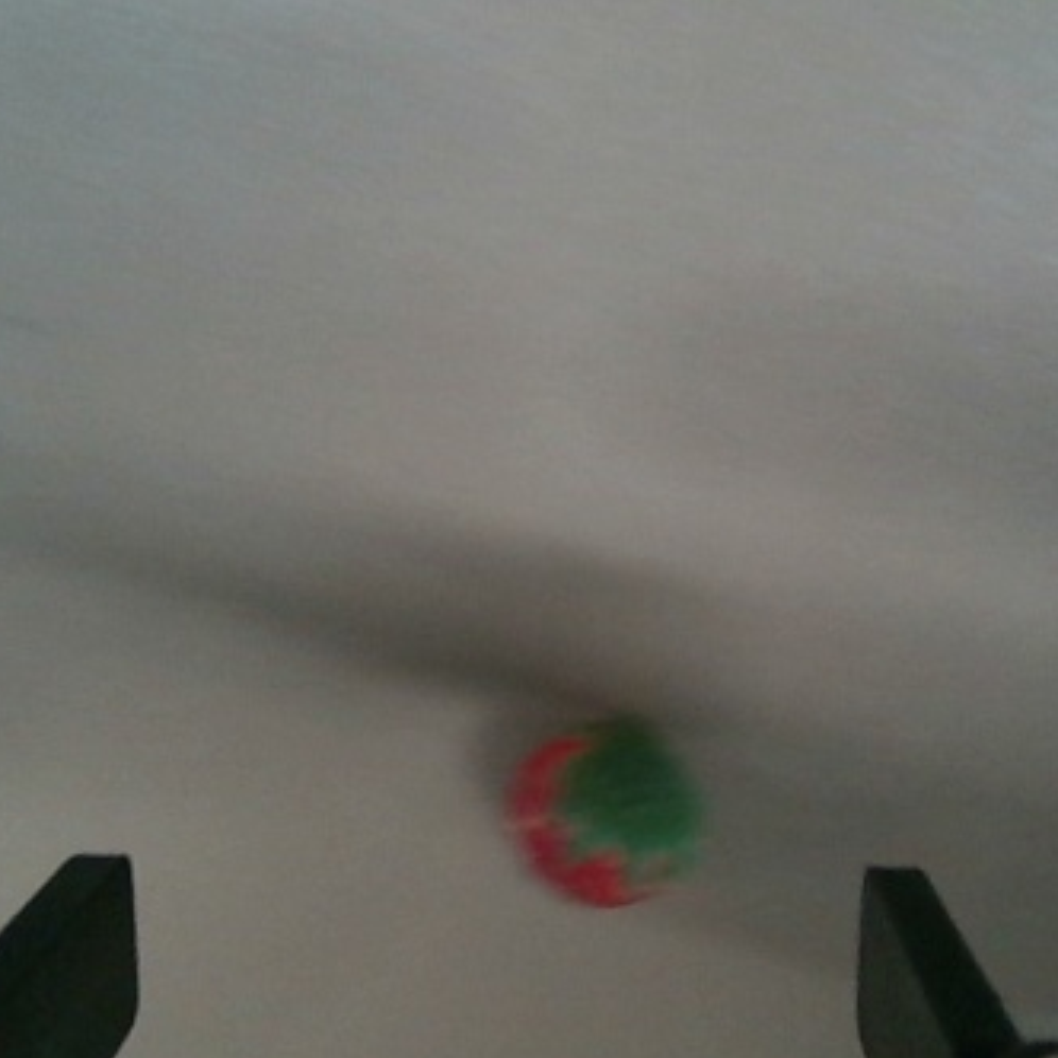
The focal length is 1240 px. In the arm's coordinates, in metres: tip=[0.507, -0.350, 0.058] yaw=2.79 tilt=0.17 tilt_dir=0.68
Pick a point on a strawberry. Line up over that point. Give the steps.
Strawberry: at (610, 814)
Where the gripper would land: (543, 759)
Offset right in the picture ≈ 0.012 m
Offset up in the picture ≈ -0.005 m
Picture right, in the arm's axes = (cos(yaw), sin(yaw)) = (cos(2.79), sin(2.79)) = (-0.939, 0.344)
Picture up, in the arm's axes = (-sin(yaw), cos(yaw)) = (-0.344, -0.939)
Move = offset right × picture right + offset up × picture up = 0.012 × (-0.939, 0.344) + (-0.005) × (-0.344, -0.939) = (-0.010, 0.009) m
New position = tip + move = (0.507, -0.350) + (-0.010, 0.009) = (0.497, -0.341) m
Length of the move = √((-0.010)² + 0.009²) = 0.013 m
Lined up before moving (within 0.02 m)? 0.013 < 0.02, so yes
